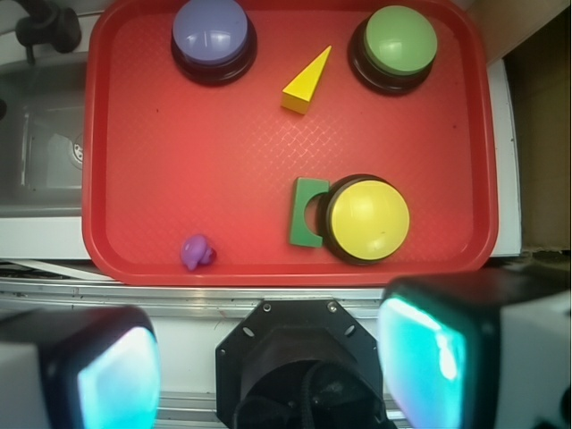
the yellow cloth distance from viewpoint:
not in view
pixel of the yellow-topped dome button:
366,219
